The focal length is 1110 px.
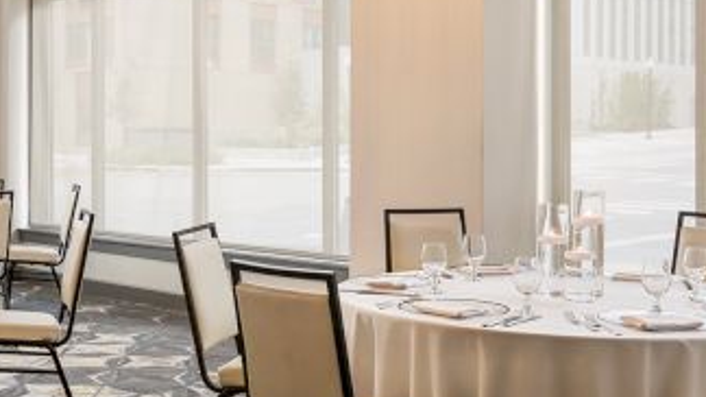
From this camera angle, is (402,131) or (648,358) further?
(402,131)

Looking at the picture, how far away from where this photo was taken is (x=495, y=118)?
6.65 m

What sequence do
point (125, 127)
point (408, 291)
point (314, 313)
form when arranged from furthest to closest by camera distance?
point (125, 127) → point (408, 291) → point (314, 313)

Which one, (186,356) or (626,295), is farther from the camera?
(186,356)

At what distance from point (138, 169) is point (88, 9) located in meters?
1.72

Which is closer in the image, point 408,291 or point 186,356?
point 408,291

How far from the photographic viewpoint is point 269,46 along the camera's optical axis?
8.86 m

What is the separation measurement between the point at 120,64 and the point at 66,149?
1.15 m

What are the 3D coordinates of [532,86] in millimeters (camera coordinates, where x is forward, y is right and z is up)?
(6922, 1082, 689)

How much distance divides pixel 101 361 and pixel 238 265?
398 centimetres

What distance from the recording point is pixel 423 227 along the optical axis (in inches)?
228

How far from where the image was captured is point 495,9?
6.62 meters

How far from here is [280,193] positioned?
8.84 m

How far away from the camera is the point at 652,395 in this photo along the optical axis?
3485mm

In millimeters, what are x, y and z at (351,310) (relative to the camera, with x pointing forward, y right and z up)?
(3995, -10, -400)

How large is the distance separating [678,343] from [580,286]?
74cm

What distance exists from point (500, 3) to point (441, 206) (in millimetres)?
1250

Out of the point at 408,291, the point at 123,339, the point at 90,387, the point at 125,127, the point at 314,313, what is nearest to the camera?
the point at 314,313

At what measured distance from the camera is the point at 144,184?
9.93 metres

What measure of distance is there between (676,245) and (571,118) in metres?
1.83

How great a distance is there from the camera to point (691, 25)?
660 centimetres

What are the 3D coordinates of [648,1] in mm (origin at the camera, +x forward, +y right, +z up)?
(6744, 1719, 1166)

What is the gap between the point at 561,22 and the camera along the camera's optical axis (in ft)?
23.0
